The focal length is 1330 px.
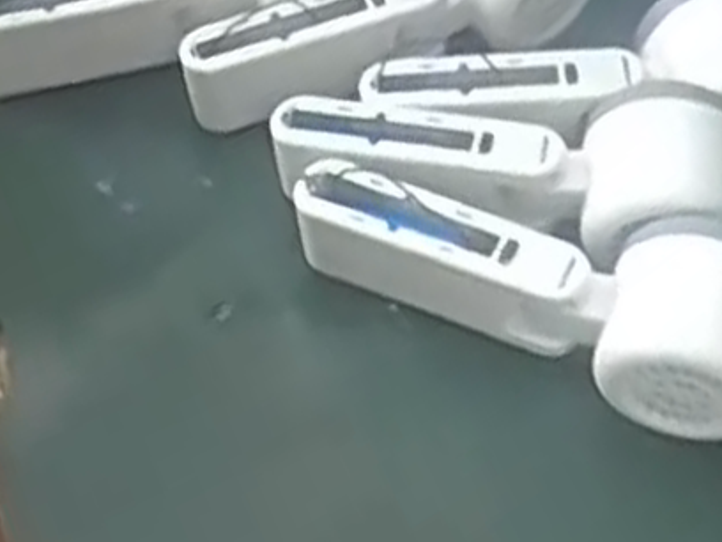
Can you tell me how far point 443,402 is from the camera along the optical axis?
45.7 cm

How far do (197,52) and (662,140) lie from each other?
170 mm

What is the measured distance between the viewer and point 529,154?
17.73 inches

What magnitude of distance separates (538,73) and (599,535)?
0.163 meters

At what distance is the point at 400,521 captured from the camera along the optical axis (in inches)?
17.13

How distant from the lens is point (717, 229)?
1.399 ft

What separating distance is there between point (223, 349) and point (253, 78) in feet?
0.338

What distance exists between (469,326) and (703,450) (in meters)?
0.088

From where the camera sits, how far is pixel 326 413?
45.4cm

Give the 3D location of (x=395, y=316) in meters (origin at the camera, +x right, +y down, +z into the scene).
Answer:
(0.012, 0.016, 0.469)

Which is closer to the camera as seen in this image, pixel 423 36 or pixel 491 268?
pixel 491 268

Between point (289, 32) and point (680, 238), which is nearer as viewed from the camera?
point (680, 238)

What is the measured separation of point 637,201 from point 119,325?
0.601ft

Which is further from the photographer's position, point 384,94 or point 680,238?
point 384,94

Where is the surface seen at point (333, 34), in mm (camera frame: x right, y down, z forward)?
(-10, -87, 486)

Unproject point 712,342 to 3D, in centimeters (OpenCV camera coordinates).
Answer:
(11.2, 2.3, 42.3)

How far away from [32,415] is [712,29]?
27.2cm

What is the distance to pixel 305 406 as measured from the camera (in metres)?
0.454

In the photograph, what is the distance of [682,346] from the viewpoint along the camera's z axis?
42.0cm

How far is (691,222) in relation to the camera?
0.426m

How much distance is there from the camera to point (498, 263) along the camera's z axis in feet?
1.395
